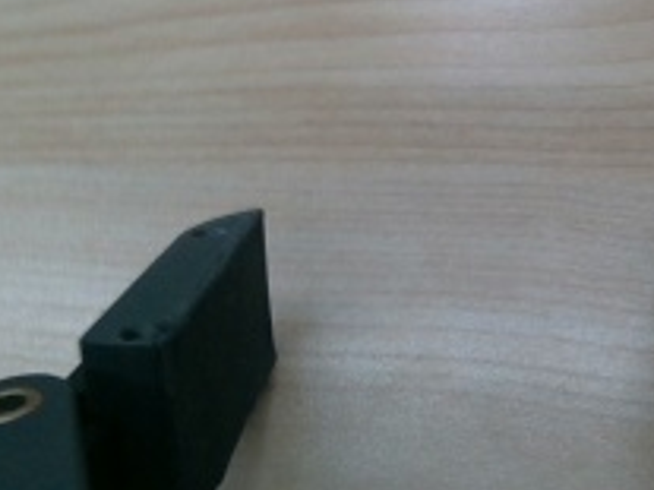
For this image, determine the depth of the spot at (355, 380). Report lengths in centimetres. Round it. Just the number.
10
Give an estimate of the distance between the spot at (595, 343) and the spot at (349, 156). Report lengths in centimetres. Round it. Just the number.
5
How far into the scene is the spot at (595, 343), counting from the camera, in centimetres? Round it. Just the number.
10
What's the camera depth reading for the spot at (538, 327), in centimetres? Round it. Just the number.
10
Is the gap between the camera and the spot at (349, 156) smaller than 5 cm? (Y/N)
N
